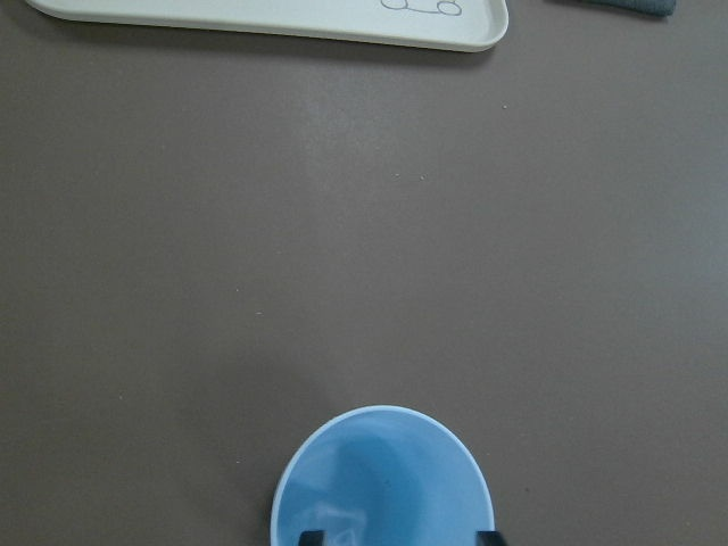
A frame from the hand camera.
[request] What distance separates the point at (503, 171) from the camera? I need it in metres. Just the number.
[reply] 0.341
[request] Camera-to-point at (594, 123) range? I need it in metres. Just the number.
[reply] 0.377
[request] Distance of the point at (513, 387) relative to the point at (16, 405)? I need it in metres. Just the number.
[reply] 0.243
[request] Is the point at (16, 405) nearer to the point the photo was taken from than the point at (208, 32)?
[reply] yes
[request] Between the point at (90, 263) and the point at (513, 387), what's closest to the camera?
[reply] point at (90, 263)
